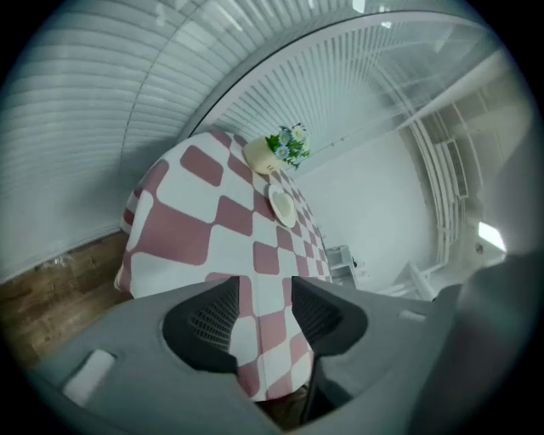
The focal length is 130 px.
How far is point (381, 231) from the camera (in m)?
2.151
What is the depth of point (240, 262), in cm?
20.6
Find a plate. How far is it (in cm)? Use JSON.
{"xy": [283, 205], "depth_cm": 38.7}
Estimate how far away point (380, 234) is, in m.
2.171
